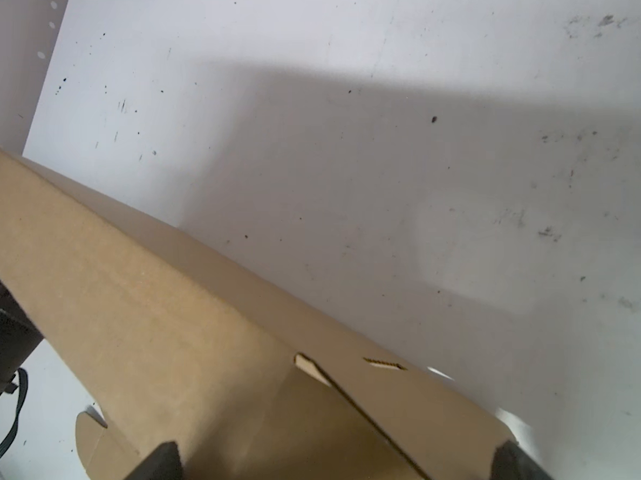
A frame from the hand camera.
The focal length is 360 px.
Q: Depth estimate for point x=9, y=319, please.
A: Around 25.2 centimeters.
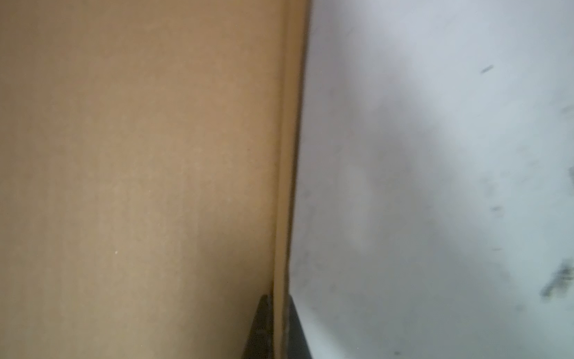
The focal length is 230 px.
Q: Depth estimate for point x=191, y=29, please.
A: Around 10.1 centimeters.
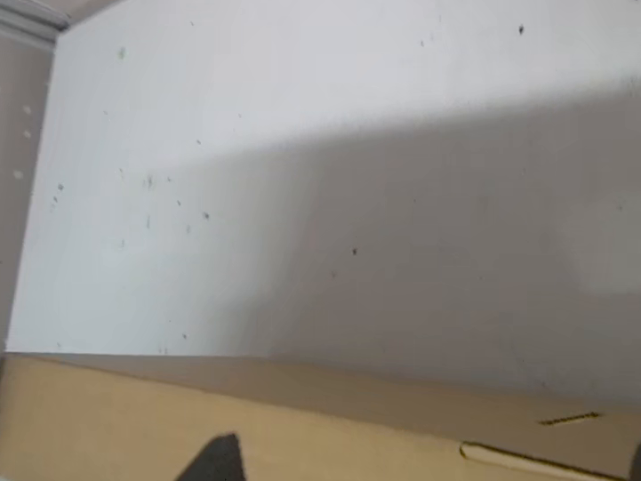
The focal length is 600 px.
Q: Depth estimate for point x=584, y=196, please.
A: Around 31.6 centimeters.
